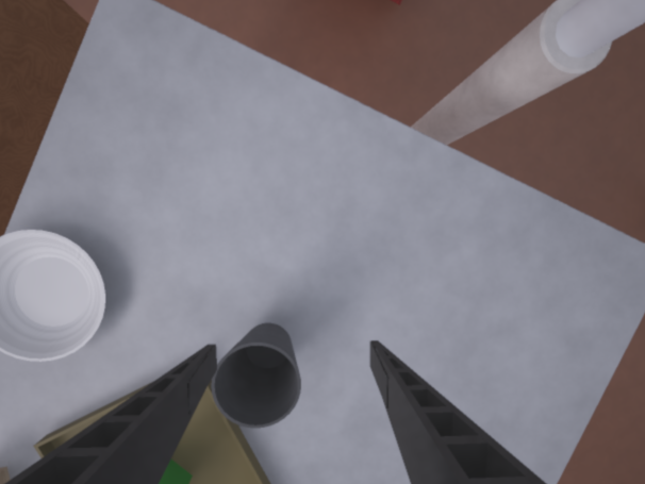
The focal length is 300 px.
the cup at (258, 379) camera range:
34.8 centimetres.
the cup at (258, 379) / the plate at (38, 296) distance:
27.7 centimetres.
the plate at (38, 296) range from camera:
34.7 centimetres.
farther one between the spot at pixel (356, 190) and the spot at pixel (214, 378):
The spot at pixel (356, 190).
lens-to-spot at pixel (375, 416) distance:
38.8 centimetres.
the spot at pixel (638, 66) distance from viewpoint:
127.8 centimetres.
